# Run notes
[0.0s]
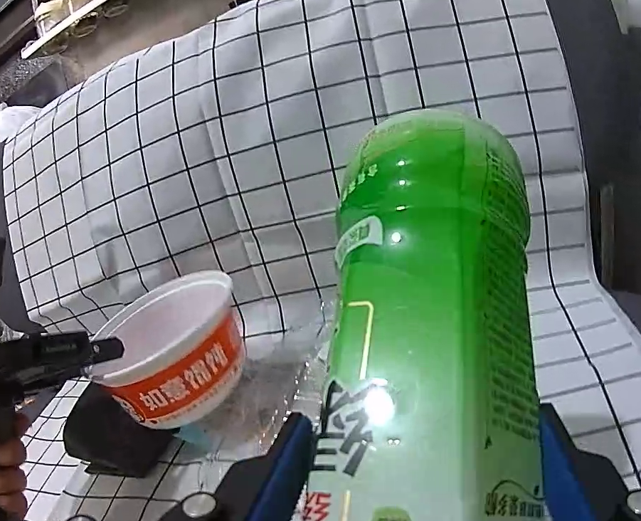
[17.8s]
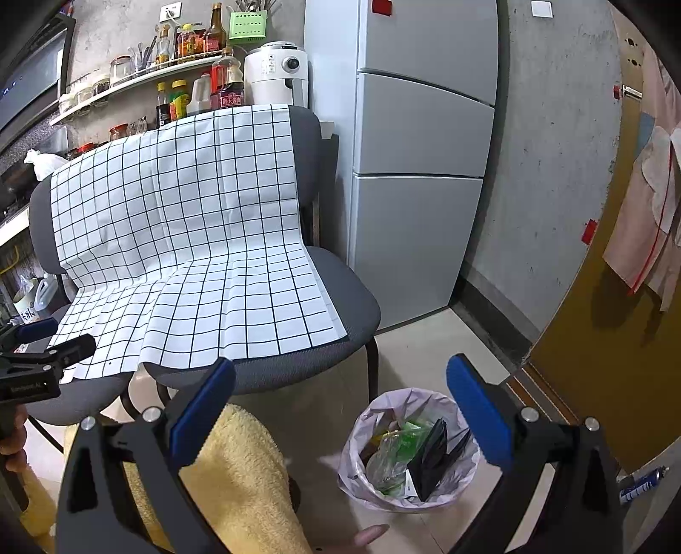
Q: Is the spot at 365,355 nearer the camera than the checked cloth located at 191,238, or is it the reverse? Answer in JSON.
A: {"answer": "checked cloth located at 191,238"}
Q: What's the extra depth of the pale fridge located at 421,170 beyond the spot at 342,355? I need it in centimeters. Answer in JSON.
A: {"answer_cm": 27.1}
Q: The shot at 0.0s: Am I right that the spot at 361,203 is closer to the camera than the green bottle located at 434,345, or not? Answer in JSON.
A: {"answer": false}
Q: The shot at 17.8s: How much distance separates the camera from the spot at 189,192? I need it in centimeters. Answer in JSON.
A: {"answer_cm": 49.2}
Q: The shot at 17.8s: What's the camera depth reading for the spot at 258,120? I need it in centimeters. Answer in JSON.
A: {"answer_cm": 49.5}
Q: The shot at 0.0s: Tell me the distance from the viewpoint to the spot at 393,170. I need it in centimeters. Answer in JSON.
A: {"answer_cm": 12.6}
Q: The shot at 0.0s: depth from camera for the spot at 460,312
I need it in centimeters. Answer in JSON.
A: {"answer_cm": 9.7}
